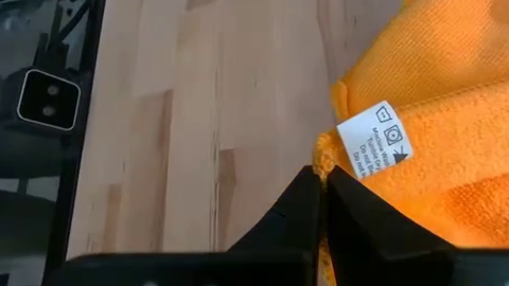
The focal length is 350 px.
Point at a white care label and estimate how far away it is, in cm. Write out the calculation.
Pixel: (376, 140)
Endpoints: (346, 154), (402, 126)
Size in the image = sqrt((402 - 346)^2 + (154 - 126)^2) = 63 px
Actual size: about 2.1 cm
Distance = focal length * actual size / size in the image = 350 * 2.1 / 63 = 11.7 cm
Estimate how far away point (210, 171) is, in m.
0.238
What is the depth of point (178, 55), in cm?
28.2
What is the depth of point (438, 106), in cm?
12.4
